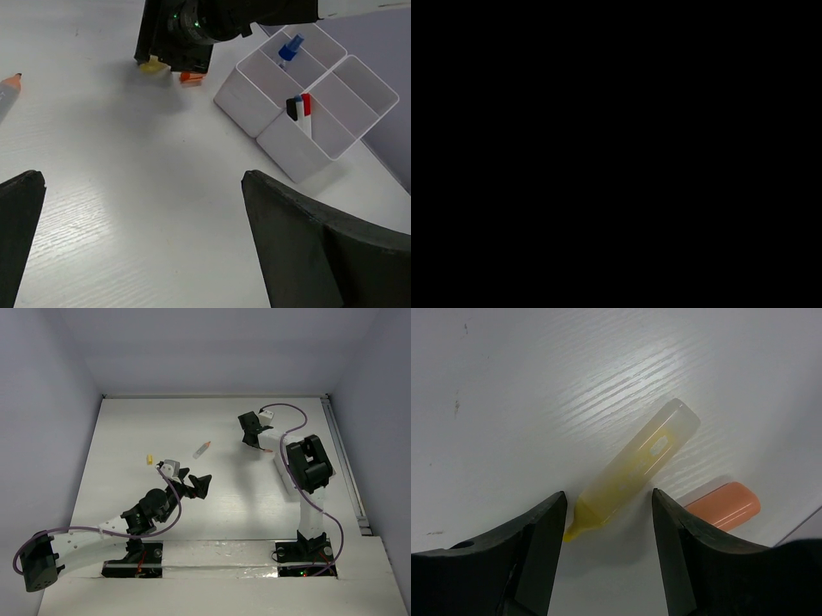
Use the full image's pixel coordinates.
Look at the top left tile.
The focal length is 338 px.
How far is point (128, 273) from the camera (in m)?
0.32
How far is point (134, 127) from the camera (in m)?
0.43
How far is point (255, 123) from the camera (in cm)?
49.1
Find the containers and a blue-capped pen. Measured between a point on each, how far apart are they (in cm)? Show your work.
Containers: at (359, 105), depth: about 47.4 cm
Blue-capped pen: at (290, 51), depth: about 48.8 cm
Offset in the image plane: about 12.4 cm
Depth offset = 48.8 - 47.4 = 1.4 cm
Total distance = sqrt(offset in the image plane^2 + depth offset^2) = sqrt(12.4^2 + 1.4^2) = 12.5 cm
